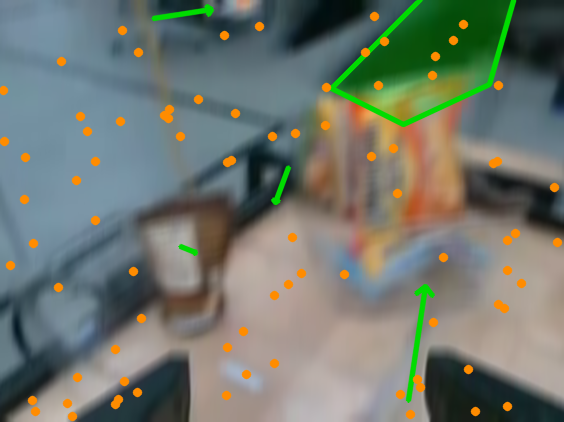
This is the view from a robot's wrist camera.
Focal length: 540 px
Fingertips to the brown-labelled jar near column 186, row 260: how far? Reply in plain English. Straight-line range from the fingertips to the brown-labelled jar near column 186, row 260: 31.9 centimetres.
